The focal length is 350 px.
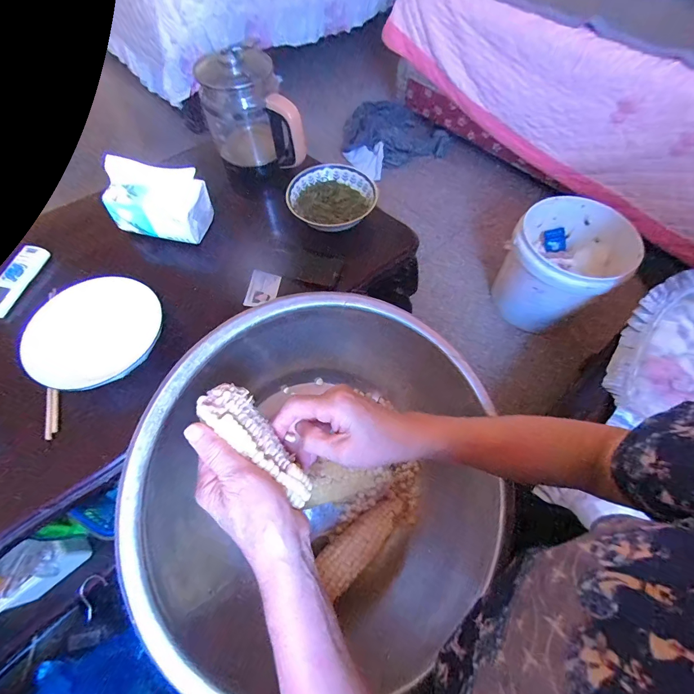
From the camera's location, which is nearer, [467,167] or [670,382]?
[670,382]

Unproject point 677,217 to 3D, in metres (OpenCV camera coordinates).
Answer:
(1.023, -0.400, 1.073)

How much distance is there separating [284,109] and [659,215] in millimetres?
1195

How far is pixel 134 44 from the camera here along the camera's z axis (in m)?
1.595

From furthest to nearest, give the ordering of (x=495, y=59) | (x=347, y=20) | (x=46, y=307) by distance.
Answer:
(x=347, y=20)
(x=495, y=59)
(x=46, y=307)

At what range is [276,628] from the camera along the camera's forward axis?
0.247 metres

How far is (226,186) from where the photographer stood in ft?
2.607

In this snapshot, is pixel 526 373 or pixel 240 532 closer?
pixel 240 532

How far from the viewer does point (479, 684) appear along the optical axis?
0.223m

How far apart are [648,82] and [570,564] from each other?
1.305 meters

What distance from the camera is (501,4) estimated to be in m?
1.077

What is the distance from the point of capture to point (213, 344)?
0.320 metres

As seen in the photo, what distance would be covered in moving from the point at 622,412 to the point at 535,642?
534 millimetres

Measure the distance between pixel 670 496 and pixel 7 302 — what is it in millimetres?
930

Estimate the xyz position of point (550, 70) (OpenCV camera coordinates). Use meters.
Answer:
(0.628, -0.857, 1.073)

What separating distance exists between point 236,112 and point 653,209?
1.260 meters

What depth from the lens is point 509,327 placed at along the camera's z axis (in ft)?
3.600

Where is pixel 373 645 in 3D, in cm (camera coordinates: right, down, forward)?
(2.8, 31.4, 36.5)

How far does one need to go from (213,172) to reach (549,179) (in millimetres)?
1188

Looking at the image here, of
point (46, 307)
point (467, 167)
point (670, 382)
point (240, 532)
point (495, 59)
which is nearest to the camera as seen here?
point (240, 532)

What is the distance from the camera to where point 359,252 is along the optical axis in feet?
2.623

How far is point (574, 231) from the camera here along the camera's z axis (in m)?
1.015

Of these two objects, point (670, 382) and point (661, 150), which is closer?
point (670, 382)
